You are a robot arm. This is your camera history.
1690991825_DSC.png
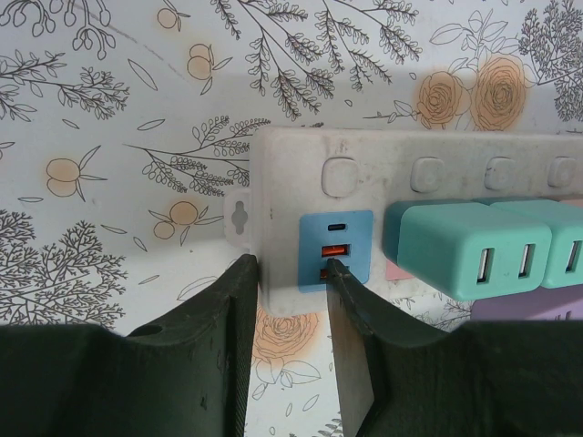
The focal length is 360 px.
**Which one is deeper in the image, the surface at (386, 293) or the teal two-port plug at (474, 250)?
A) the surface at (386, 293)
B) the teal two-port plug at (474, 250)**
A

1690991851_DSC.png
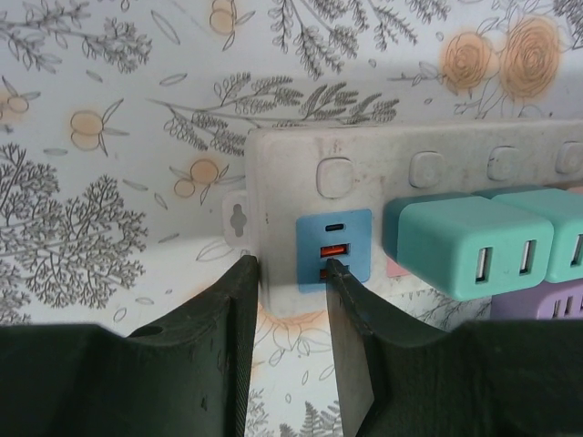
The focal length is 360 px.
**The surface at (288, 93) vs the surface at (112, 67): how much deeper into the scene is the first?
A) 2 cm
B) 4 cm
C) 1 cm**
A

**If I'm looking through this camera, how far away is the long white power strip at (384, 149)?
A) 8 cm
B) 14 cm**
B

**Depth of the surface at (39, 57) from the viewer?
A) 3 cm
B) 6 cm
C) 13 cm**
C

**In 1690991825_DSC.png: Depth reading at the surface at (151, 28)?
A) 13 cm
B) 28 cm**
A

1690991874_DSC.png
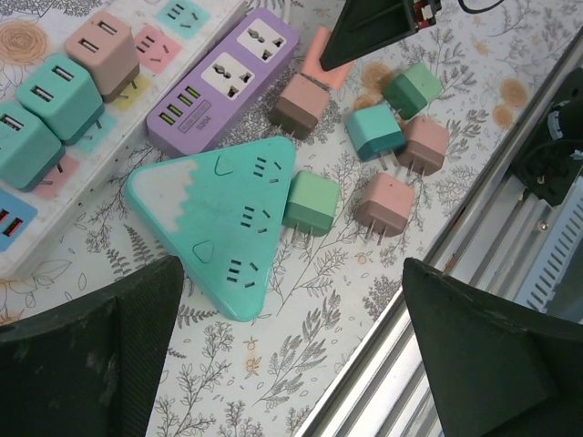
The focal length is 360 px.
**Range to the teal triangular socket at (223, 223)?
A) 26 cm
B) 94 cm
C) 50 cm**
A

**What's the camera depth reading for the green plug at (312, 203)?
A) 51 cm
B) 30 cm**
B

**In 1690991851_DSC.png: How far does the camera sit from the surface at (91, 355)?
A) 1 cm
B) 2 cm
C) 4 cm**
C

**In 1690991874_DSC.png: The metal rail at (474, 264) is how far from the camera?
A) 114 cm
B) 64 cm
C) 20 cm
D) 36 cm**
D

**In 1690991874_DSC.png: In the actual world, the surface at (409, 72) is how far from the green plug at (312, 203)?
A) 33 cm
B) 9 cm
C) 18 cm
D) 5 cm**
C

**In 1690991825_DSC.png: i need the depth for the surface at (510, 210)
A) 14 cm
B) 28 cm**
A

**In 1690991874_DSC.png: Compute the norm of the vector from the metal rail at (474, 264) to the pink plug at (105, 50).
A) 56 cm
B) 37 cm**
B

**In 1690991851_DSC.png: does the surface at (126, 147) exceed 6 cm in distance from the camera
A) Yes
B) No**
A

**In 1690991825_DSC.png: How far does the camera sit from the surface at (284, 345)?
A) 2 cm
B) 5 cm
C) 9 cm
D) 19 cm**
D

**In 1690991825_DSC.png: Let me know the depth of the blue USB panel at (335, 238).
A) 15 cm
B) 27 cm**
A

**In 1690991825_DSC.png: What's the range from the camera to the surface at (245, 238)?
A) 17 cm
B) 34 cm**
A

